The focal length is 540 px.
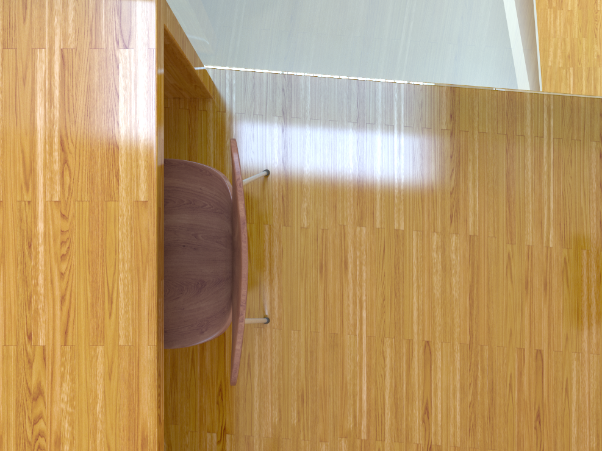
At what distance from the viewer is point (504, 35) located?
1101mm

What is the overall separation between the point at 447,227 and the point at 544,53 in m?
0.51

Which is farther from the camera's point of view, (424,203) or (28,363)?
(424,203)

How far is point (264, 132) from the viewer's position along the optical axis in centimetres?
150

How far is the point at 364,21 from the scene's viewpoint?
108cm

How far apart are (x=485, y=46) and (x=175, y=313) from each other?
87 cm

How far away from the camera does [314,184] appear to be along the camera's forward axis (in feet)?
4.94

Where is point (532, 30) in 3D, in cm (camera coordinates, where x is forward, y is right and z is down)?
(107, 45, -38)

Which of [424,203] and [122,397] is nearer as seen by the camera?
[122,397]

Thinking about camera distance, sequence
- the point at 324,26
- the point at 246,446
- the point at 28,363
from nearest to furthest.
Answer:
the point at 28,363, the point at 324,26, the point at 246,446

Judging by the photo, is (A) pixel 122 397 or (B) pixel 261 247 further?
(B) pixel 261 247

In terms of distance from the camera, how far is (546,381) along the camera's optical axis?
151 centimetres

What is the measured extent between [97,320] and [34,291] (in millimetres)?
116

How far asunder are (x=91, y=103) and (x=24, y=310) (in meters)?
0.36

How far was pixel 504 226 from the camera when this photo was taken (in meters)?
1.51

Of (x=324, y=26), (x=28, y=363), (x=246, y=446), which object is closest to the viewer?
(x=28, y=363)

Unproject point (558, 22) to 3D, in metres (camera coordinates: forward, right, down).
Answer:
(1.02, 0.48, -0.38)

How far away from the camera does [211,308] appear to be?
44.2 inches

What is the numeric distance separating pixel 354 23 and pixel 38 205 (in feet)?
2.28

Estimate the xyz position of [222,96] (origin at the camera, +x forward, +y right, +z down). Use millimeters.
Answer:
(1504, -217, -359)

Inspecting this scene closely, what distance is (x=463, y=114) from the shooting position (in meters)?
1.51

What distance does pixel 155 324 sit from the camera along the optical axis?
2.95 feet

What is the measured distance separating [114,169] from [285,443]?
0.96m
